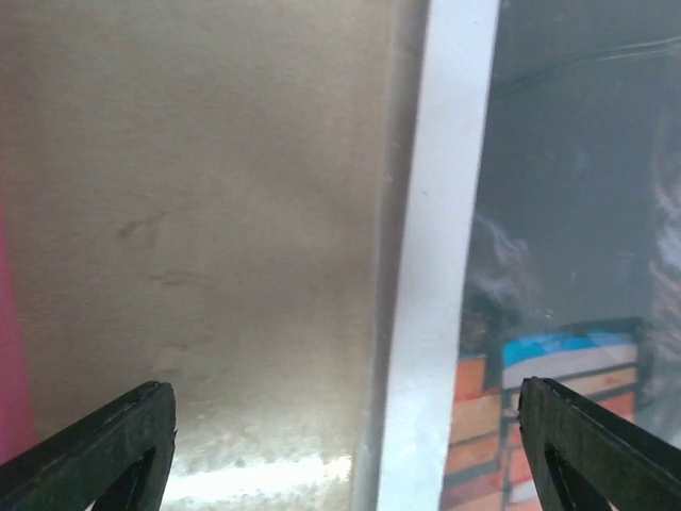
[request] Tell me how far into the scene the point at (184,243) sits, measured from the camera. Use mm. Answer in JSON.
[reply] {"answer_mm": 99}
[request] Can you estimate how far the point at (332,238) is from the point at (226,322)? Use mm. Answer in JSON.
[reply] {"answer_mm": 36}
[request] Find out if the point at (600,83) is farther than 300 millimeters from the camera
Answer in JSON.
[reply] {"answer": false}
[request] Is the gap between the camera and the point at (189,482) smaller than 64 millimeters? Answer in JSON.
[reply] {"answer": false}
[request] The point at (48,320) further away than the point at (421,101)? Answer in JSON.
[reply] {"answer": false}
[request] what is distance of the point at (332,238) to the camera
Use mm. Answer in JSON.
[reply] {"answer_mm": 115}
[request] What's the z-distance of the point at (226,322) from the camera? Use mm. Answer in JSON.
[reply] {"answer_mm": 105}
